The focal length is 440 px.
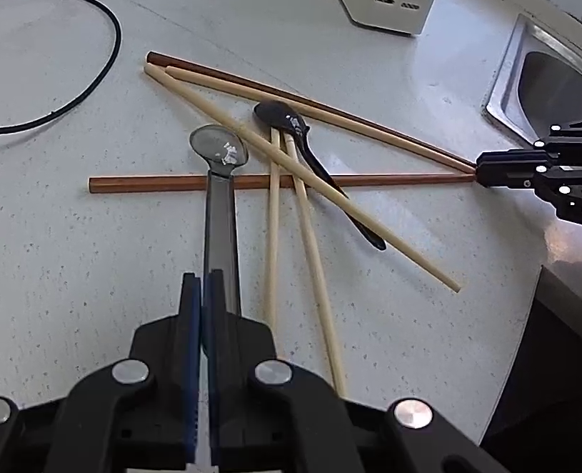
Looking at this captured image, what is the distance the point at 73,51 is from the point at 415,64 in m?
0.294

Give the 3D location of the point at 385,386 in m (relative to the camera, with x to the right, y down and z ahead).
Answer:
(0.047, 0.071, 0.199)

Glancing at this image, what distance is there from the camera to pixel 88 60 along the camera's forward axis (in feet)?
0.893

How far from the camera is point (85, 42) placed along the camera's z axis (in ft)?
0.930

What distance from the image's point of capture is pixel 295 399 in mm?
76

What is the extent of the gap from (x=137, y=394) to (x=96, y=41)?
11.85 inches

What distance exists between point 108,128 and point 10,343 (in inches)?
5.57

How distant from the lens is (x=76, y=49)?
0.277m

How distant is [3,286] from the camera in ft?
0.571

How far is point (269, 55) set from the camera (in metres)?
0.321

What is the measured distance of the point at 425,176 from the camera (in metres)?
0.277

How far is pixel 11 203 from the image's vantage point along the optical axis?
198 millimetres

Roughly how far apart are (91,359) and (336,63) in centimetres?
28.4

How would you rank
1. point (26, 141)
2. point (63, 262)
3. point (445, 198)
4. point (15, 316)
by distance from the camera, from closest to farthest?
1. point (15, 316)
2. point (63, 262)
3. point (26, 141)
4. point (445, 198)

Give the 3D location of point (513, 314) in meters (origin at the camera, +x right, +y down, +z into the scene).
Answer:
(0.136, 0.050, 0.240)

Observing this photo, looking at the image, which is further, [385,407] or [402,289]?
[402,289]

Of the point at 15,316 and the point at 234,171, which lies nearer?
the point at 15,316
